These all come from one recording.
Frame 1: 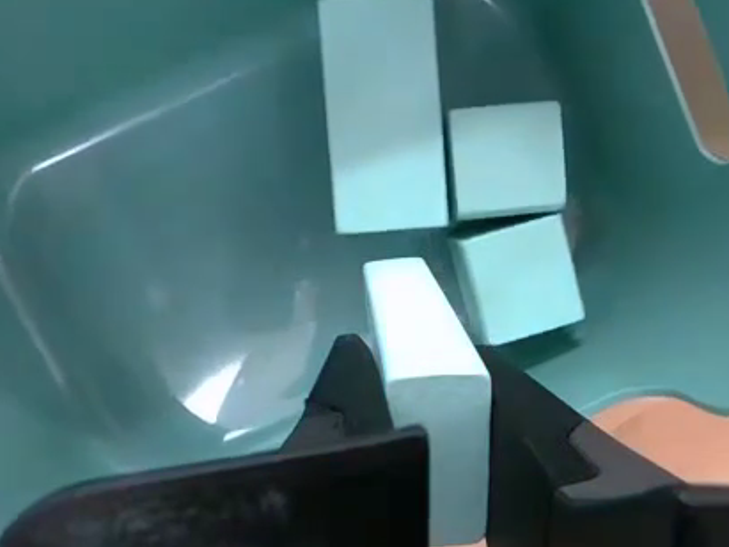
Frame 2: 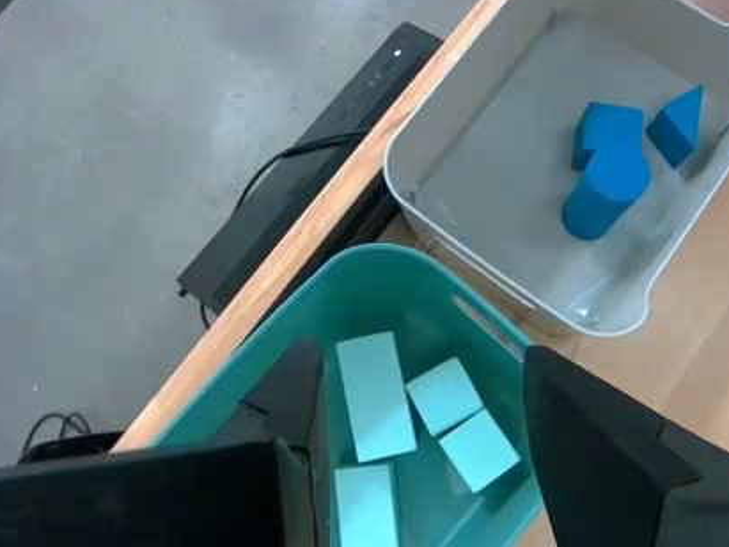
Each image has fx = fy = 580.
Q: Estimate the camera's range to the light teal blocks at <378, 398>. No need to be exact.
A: ~28 centimeters
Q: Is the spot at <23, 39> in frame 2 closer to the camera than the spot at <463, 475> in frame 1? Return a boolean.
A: False
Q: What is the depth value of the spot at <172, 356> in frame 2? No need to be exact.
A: ~121 centimeters
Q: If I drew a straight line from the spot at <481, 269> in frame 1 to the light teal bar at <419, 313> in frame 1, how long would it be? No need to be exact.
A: ~5 centimeters
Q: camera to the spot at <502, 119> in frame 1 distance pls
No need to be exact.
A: ~15 centimeters
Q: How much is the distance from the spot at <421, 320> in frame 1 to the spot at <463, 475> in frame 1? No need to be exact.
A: ~3 centimeters
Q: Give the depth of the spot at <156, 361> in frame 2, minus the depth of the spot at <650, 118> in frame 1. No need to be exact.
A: 107 centimeters
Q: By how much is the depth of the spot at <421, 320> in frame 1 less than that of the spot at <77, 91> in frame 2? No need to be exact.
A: 126 centimeters
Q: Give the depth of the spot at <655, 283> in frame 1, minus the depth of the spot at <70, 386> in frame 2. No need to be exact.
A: -108 centimeters
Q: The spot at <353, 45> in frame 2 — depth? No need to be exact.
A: ~130 centimeters
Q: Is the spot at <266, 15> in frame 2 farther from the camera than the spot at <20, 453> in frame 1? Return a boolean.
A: True
